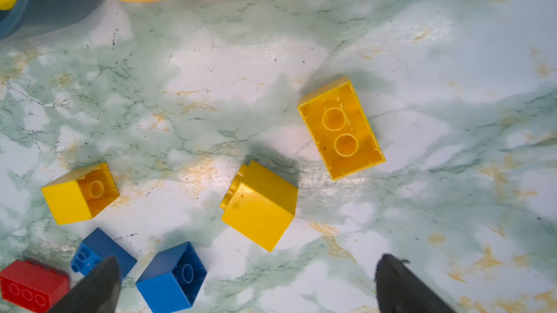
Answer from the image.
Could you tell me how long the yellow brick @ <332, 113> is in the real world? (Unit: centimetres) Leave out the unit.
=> 5.0
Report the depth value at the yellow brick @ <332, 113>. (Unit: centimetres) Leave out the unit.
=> 15.5
